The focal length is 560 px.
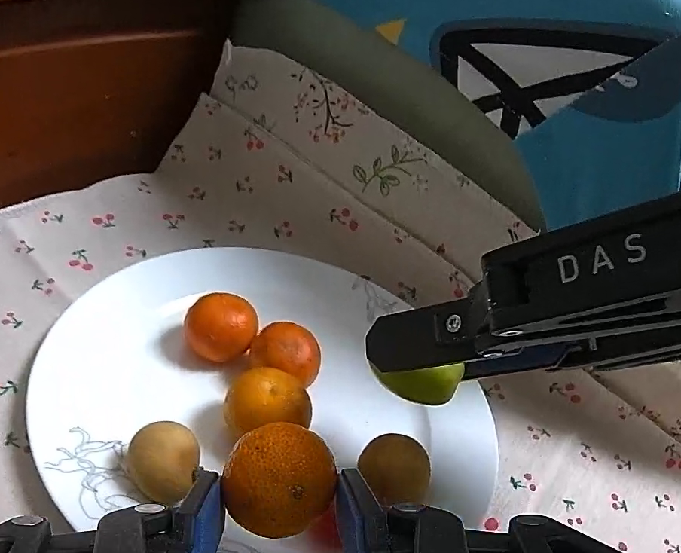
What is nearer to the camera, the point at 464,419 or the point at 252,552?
the point at 252,552

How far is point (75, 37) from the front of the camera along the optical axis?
11.28 inches

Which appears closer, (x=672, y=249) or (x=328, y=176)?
(x=672, y=249)

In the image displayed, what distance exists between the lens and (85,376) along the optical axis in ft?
0.714

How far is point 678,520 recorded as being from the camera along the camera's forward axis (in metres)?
0.243

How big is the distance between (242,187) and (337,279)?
0.097m

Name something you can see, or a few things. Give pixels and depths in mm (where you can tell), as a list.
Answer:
- green fruit (423,386)
- tan round fruit (163,462): 179 mm

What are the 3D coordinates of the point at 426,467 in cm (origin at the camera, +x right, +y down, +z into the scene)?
(3.5, 7.4, 20.9)

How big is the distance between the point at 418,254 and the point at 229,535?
0.608 ft

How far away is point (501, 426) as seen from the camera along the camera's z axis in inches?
10.64

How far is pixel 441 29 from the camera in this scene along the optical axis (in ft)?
0.897

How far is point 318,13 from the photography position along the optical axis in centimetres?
32.6

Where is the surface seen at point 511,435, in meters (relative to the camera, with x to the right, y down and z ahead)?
(0.088, 0.078, 0.268)

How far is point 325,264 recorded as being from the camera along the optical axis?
0.320m

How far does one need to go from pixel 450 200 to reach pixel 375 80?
0.271 ft

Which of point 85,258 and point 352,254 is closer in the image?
point 85,258

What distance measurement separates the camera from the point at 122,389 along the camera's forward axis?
22.4 centimetres

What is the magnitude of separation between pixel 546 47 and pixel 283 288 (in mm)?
186
